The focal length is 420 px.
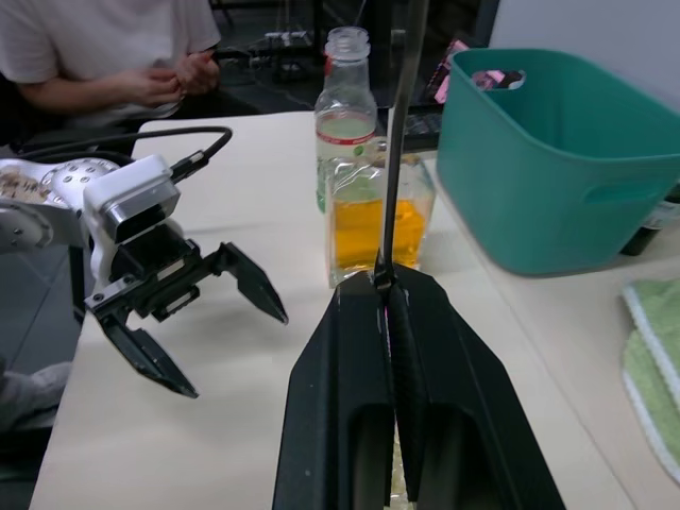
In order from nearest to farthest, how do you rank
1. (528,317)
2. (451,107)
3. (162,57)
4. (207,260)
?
(207,260)
(528,317)
(451,107)
(162,57)

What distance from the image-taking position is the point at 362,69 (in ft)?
1.295

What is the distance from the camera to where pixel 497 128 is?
38.2 cm

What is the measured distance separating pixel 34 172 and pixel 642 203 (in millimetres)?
508

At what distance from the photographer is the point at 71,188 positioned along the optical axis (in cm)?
29.7

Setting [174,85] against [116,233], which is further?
[174,85]

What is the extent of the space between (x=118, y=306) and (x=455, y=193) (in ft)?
1.248

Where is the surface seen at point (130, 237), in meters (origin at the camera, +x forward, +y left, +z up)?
(0.258, 0.129, 0.009)

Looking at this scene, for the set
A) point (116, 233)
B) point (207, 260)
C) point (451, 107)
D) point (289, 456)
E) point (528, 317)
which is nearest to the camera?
point (289, 456)

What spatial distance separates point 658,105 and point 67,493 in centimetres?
57.8

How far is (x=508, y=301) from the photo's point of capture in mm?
412

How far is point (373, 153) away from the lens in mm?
347

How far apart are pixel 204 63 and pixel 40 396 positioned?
867 mm

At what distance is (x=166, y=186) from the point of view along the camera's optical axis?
0.820 ft

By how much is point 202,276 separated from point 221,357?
0.080 meters

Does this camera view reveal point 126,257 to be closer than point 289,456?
No

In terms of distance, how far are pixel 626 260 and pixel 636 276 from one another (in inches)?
0.94

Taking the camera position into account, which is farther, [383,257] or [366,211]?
[366,211]

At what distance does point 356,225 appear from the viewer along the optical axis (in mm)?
369

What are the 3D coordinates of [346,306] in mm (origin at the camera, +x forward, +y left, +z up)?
(75, -1, -10)

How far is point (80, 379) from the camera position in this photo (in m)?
0.326

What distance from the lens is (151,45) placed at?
35.68 inches

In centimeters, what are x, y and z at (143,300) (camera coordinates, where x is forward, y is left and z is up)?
(27.7, 13.0, -3.2)
